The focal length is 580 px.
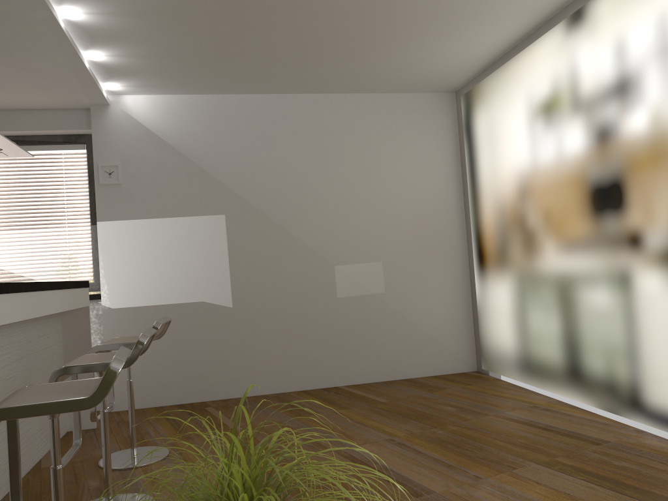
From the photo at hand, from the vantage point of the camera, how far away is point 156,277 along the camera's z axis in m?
5.10

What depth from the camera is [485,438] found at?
11.5ft

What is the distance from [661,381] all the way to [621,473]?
2.38 ft

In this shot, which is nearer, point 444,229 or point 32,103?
point 32,103

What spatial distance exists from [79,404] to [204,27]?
2.84 metres

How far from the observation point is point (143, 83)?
15.9 feet

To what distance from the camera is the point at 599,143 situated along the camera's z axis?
12.0 ft

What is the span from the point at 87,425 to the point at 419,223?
3.37 m

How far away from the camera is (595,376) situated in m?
3.83

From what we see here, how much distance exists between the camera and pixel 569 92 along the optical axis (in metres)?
3.92

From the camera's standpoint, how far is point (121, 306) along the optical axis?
503 centimetres

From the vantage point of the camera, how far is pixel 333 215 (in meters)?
5.44

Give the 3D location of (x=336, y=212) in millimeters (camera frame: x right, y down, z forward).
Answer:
(28, -353, 5445)

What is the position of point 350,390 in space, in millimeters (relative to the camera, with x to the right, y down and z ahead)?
(148, 1248, 5161)

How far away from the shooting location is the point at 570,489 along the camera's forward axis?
2661 millimetres

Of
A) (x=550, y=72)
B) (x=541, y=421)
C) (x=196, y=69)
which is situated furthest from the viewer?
(x=196, y=69)

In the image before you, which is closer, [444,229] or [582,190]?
[582,190]

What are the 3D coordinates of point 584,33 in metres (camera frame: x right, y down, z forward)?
(1.61, -1.39, 3.72)

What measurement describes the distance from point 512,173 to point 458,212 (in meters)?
1.03

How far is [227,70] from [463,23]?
1.88 metres

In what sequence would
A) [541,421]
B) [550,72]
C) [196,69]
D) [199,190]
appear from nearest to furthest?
[541,421] < [550,72] < [196,69] < [199,190]

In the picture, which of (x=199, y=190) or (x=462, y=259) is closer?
(x=199, y=190)

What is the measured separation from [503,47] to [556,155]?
1.09 meters
